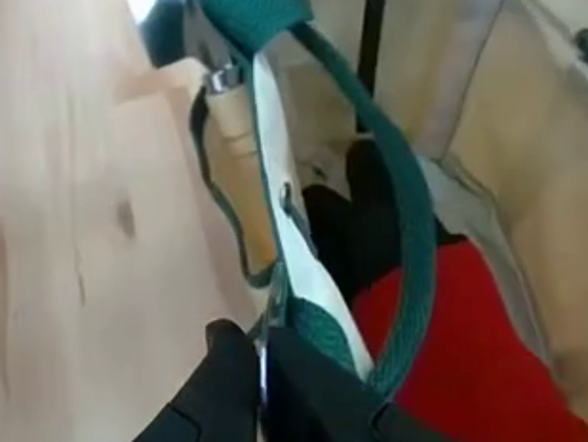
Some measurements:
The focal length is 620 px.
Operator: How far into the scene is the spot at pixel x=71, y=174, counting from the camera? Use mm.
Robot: 306 mm
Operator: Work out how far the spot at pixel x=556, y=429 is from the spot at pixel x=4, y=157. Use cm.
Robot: 27.6 cm
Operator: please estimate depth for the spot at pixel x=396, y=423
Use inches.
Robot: 2.8 in
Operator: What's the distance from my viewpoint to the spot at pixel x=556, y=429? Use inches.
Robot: 8.4 in
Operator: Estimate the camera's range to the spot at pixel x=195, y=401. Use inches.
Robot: 2.9 in
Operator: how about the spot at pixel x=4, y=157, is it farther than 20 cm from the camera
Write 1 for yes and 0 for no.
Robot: 1
